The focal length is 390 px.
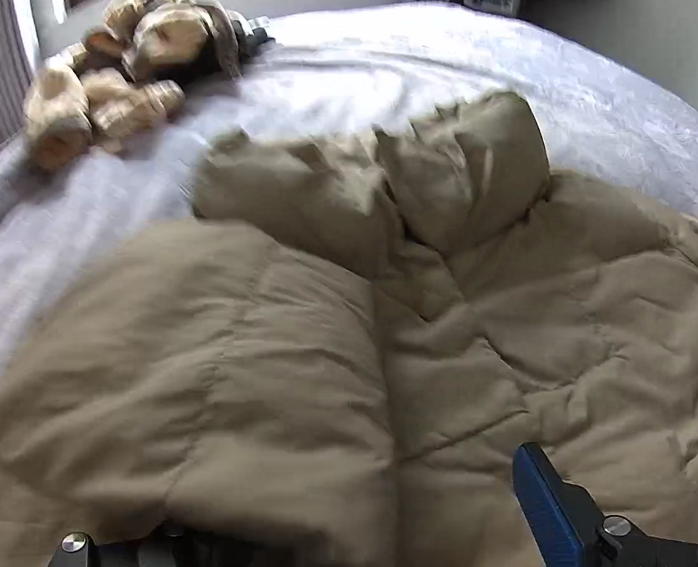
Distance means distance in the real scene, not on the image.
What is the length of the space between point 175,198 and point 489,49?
0.659 m

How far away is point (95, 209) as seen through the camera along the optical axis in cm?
36.8

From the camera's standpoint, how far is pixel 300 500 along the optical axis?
8.0 centimetres

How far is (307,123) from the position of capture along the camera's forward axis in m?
0.417

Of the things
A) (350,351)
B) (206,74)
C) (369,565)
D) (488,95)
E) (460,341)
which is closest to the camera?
(369,565)

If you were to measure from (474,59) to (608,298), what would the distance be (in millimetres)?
572

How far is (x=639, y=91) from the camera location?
1.634 feet

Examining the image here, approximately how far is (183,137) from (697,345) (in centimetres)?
54.8

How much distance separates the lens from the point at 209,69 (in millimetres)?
565

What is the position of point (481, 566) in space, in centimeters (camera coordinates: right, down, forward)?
(4.6, 10.2, 10.8)

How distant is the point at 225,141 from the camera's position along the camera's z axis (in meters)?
0.224

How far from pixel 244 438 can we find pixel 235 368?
2.0 cm

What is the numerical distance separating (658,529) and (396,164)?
9.13 inches

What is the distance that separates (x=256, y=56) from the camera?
65.4 centimetres

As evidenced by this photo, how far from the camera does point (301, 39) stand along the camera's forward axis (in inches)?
29.90

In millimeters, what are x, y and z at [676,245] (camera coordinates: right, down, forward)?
(228, -39, 205)

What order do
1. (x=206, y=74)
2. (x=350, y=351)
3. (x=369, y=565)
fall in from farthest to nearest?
(x=206, y=74)
(x=350, y=351)
(x=369, y=565)

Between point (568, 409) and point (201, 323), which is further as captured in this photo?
point (568, 409)

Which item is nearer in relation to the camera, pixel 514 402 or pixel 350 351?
pixel 350 351

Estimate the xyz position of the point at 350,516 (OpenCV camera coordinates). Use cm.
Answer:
(-0.1, 5.7, 8.4)

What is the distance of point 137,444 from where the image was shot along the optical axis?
78 millimetres

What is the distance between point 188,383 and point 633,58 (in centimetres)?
180.7

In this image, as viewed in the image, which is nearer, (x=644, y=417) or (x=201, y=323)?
(x=201, y=323)
